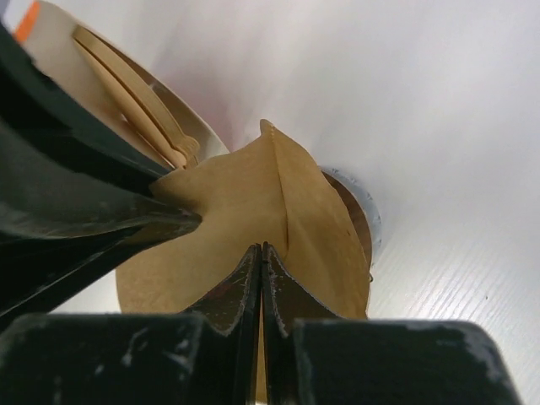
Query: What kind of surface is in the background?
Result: A plain, pale white surface
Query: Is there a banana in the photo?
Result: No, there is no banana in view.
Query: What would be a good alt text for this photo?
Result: A dark gripper reaches in close to a piece of thin brown paper above a pale surface.
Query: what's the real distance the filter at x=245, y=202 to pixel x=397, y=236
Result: 17.1 cm.
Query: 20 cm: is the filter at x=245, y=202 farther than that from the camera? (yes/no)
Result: No.
